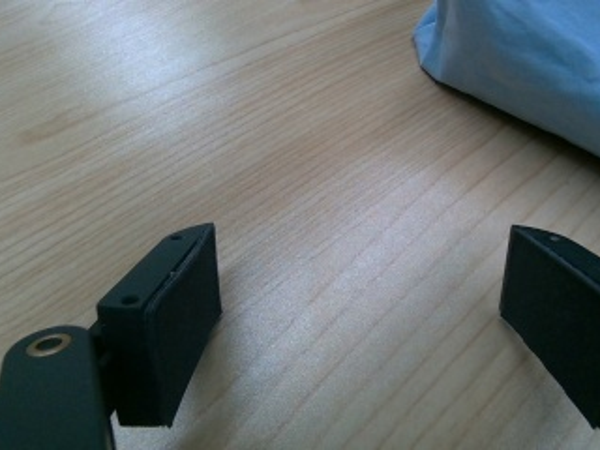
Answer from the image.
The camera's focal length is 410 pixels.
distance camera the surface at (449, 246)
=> 10.9 cm.
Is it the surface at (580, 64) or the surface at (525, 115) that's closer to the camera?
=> The surface at (580, 64).
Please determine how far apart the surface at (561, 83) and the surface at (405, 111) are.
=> 4.7 cm.
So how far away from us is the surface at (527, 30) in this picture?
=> 10.2 cm.
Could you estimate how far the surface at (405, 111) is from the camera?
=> 13.7 cm.
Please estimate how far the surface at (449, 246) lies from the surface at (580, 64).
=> 5.7 cm.
